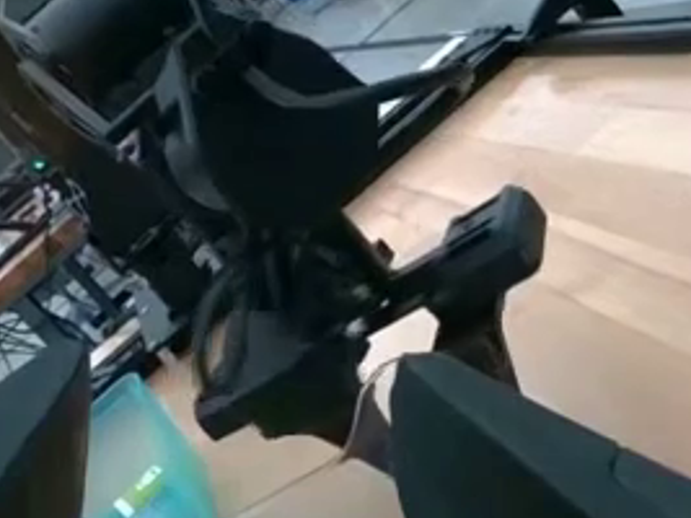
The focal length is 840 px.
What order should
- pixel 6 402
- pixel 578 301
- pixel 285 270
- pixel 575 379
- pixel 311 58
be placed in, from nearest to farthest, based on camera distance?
pixel 6 402 → pixel 311 58 → pixel 285 270 → pixel 575 379 → pixel 578 301

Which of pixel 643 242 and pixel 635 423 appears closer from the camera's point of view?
pixel 635 423

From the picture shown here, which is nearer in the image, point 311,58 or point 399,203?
point 311,58

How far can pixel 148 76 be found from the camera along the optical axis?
0.339 meters

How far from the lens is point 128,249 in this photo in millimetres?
732

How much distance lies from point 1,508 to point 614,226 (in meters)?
0.459

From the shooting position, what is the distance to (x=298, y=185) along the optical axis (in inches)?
11.67

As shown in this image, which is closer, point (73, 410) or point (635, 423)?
point (73, 410)

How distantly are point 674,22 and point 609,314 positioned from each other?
0.919 ft

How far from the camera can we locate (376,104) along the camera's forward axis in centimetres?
29.2

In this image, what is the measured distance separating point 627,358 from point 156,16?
252 mm

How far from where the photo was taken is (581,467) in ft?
0.253

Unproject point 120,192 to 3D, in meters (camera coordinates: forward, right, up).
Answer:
(0.690, -0.190, 0.056)

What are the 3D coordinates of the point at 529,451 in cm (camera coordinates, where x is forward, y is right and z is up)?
(7.9, 1.5, -1.7)

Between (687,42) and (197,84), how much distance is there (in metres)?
0.424

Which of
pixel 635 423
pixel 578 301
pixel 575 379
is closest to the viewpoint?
pixel 635 423

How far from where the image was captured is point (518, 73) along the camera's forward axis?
764 millimetres

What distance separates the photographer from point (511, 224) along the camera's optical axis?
1.107 feet

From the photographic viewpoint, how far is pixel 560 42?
0.730 metres

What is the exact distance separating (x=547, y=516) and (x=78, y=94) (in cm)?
30.6

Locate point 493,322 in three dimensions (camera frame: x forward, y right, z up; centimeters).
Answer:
(35.3, 5.6, -2.5)

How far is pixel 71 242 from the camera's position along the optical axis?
1908 millimetres

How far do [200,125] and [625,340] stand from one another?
229mm
